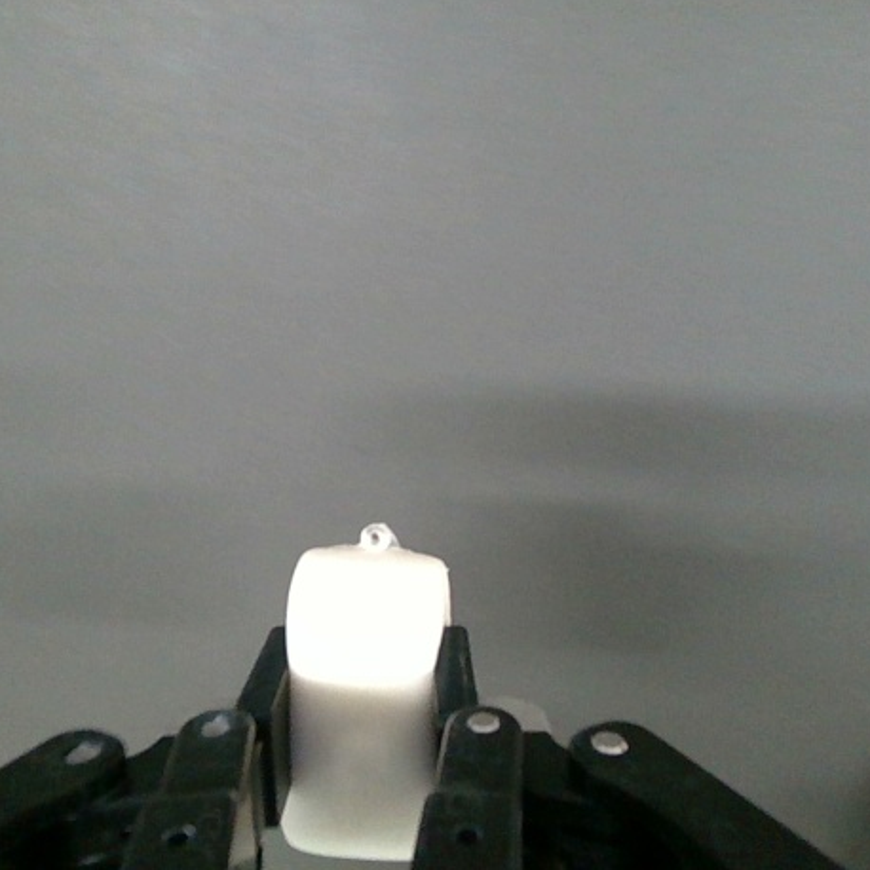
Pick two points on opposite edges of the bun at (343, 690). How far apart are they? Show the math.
Physical span ≈ 2.8 cm
Endpoints: (289, 687), (436, 696)
Span in the image = sqrt((436 - 289)^2 + (696 - 687)^2) = 147 px
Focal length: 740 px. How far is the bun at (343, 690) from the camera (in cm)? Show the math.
Distance = focal length * physical span / span in the image = 740 * 2.8 / 147 = 14.1 cm
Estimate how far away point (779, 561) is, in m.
0.307
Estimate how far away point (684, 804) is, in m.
0.097
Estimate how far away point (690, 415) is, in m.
0.294
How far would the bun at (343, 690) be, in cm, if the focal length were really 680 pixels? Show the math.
Distance = focal length * physical span / span in the image = 680 * 2.8 / 147 = 13.0 cm
